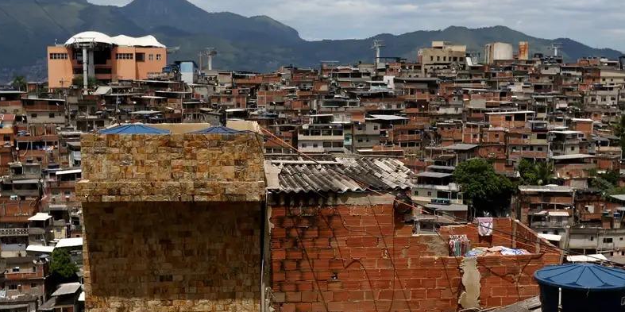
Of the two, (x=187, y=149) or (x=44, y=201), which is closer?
(x=187, y=149)

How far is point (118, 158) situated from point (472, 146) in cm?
4900

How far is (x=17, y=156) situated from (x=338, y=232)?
53.6 meters

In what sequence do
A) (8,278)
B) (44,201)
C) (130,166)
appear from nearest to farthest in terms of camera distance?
(130,166) → (8,278) → (44,201)

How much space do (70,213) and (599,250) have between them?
1186 inches

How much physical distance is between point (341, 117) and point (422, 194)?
47.7 feet

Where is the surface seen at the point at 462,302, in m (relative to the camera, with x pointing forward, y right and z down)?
(9.69, 1.74, 1.70)

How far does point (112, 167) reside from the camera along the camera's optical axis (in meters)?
8.86

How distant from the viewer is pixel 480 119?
64627mm

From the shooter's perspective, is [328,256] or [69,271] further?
[69,271]

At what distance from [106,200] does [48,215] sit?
42.7 metres

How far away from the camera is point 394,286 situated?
9.56m

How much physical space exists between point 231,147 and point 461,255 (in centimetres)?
368

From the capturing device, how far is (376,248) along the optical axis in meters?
9.46

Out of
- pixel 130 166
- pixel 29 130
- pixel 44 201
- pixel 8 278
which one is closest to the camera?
pixel 130 166

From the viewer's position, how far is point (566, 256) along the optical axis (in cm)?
1058

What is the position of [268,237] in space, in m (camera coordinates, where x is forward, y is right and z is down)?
(9.28, -0.48, 0.90)

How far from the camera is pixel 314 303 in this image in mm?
9448

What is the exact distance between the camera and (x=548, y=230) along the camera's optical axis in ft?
148

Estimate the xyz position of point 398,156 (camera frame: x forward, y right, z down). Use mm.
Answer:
(55487, 5651, 54)

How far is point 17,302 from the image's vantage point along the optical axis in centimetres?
4250

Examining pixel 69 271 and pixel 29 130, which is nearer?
pixel 69 271

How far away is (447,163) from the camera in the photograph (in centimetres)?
5398
